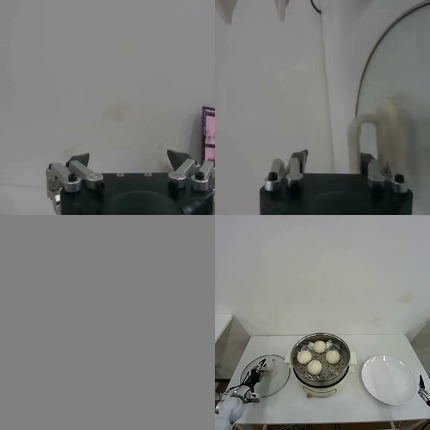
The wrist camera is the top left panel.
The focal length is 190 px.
> If I'm looking through this camera, how far away is the surface at (166, 109)? Answer in metres. Answer in JSON.
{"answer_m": 0.785}
> Can you tell how far the surface at (44, 181) is from the camera? Answer in metres. Answer in JSON.
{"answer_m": 0.721}
> Can you tell how far the surface at (27, 167) is from the camera? Answer in metres. Answer in JSON.
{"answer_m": 0.714}
> From this vantage point, how far off is the surface at (107, 115)? Answer in metres. Answer in JSON.
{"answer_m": 0.751}
